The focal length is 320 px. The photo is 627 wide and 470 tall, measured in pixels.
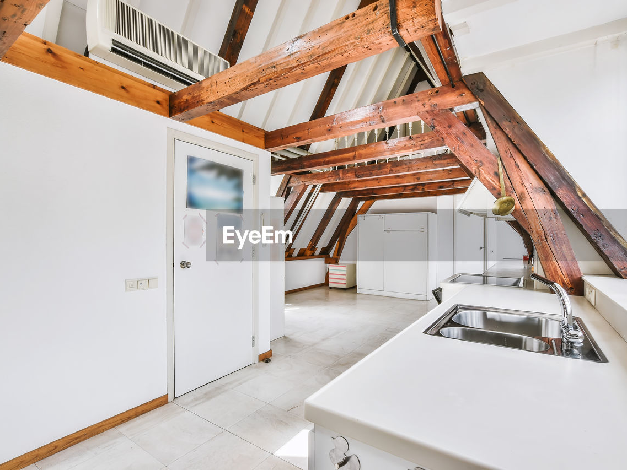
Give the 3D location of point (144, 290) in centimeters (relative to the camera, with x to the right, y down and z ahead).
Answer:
(-117, 39, 223)

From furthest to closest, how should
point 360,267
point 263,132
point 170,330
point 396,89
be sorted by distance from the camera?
point 360,267
point 396,89
point 263,132
point 170,330

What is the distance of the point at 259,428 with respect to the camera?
210 cm

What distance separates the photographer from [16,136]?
1.69 meters

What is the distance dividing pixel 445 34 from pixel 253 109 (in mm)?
1880

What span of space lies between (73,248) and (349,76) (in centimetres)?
335

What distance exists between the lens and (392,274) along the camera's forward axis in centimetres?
659

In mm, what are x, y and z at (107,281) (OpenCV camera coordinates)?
(-1307, 297, 2033)

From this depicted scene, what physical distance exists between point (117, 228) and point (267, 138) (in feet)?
5.66

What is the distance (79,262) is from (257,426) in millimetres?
1519

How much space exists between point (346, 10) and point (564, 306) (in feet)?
10.8

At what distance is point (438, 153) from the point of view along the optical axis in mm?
4524

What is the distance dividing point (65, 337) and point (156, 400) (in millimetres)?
808

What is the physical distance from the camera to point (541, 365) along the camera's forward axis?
0.96 m

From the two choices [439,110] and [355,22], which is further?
[439,110]

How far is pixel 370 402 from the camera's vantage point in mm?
725

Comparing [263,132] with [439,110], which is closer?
[439,110]

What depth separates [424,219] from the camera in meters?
6.24

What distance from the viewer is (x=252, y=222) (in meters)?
3.10

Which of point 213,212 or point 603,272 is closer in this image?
point 603,272

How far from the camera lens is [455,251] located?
21.7 feet

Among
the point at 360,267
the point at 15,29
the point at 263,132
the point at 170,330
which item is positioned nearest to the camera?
the point at 15,29

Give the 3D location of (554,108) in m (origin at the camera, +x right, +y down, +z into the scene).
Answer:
(1.52, -0.80, 2.04)
